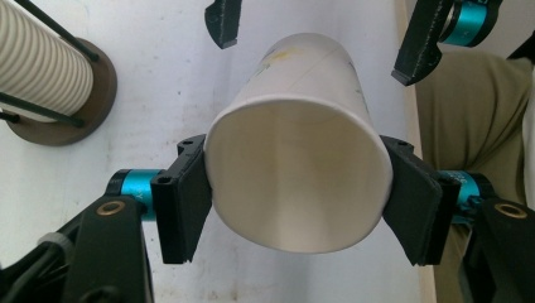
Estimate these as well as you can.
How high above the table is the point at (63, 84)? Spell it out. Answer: four centimetres
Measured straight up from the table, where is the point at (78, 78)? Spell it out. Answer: three centimetres
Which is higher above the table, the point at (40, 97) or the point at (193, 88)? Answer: the point at (40, 97)
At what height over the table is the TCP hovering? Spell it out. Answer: eleven centimetres
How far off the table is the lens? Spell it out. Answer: twenty-three centimetres
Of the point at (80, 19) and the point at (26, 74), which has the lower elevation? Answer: the point at (80, 19)
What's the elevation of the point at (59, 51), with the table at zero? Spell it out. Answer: five centimetres
